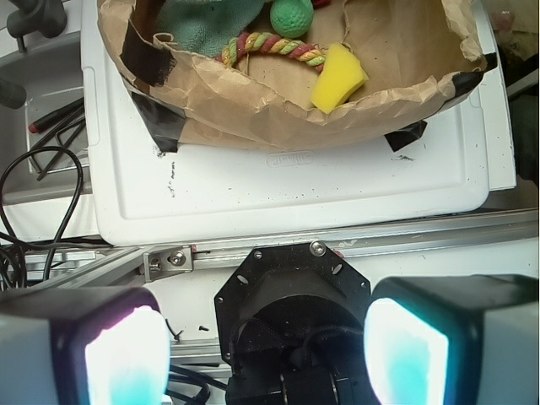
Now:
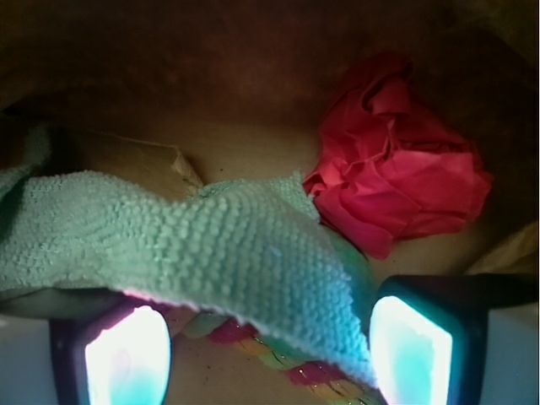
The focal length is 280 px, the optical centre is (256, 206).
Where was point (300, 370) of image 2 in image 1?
[297, 57]
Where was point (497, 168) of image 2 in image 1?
out of view
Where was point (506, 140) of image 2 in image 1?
out of view
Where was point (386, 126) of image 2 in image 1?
out of view
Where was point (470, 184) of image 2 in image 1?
out of view
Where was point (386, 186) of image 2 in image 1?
out of view
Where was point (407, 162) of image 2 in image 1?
out of view
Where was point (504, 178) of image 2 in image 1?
out of view
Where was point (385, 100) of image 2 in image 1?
out of view
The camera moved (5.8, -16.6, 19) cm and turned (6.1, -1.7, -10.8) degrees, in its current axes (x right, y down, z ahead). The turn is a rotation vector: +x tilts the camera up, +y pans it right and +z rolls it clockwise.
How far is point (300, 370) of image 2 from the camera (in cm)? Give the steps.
In image 1: (297, 57)
Lens distortion: too large to triangulate
Depth by eye ≈ 9.6 cm
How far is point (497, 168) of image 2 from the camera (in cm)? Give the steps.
In image 1: out of view, so can't triangulate
Depth by eye ≈ 9.4 cm
